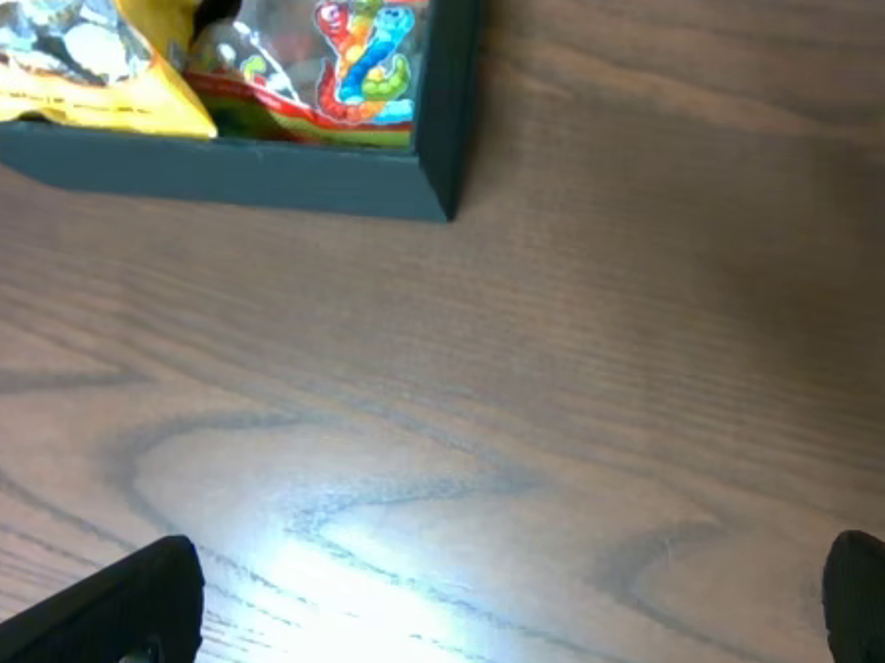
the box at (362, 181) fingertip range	19.7 cm
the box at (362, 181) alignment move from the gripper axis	left 5.7 cm, up 2.5 cm
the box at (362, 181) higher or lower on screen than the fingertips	higher
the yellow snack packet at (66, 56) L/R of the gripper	left
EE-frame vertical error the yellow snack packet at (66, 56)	up 7.1 cm
